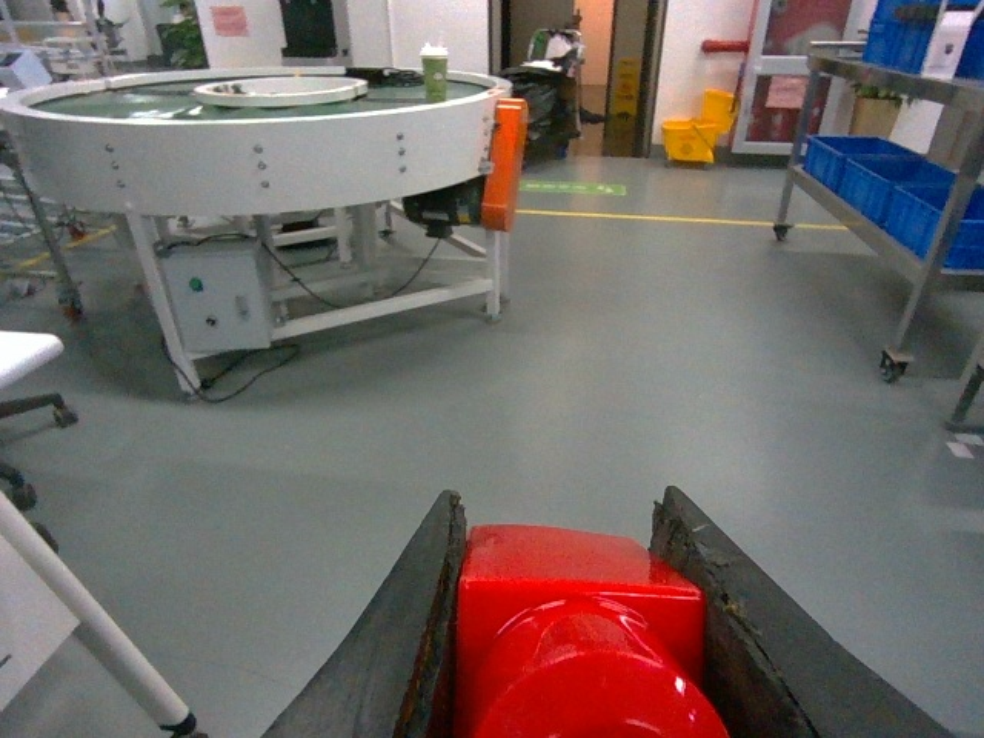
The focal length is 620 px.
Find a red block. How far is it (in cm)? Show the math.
Location: (577, 617)
Opposite edges: (457, 631), (703, 631)
Size in pixels = 703 − 457 = 246 px
Actual size ≈ 3.1 cm
Depth = focal length × actual size / size in pixels = 620 × 3.1 / 246 = 7.8 cm
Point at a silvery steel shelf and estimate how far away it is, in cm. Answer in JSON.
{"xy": [930, 254], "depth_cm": 188.0}
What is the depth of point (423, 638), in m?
0.067
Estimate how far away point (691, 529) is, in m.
0.083
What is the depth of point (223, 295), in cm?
182.4
